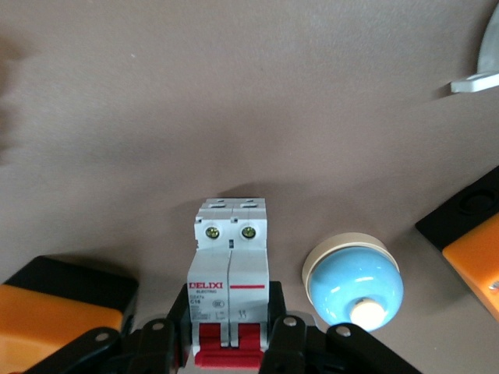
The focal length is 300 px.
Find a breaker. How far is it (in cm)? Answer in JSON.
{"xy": [228, 278], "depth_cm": 13.5}
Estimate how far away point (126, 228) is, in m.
0.204
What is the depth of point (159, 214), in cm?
20.0
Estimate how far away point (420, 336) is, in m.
0.233
